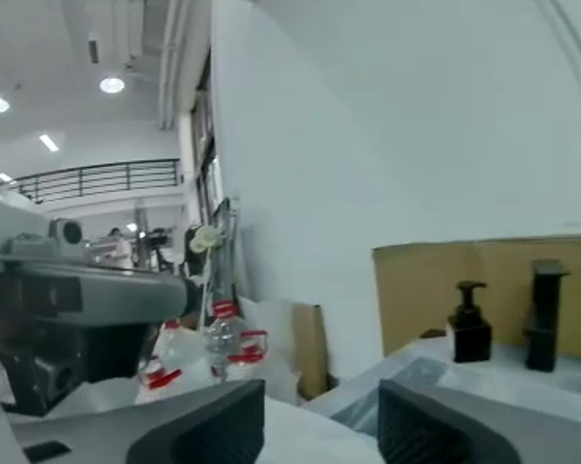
Input: At what distance from the camera does the spot at pixel (534, 178) appear in cm? Leave out the unit.
Output: 30.1
Input: How far does the spot at pixel (144, 131) lie from the point of view of this shot in cm? Leave out the unit.
Output: 527.8
Input: For my depth test, please say which of the spot at pixel (290, 327) and the spot at pixel (312, 51) is the farther object.
Output: spot at pixel (290, 327)
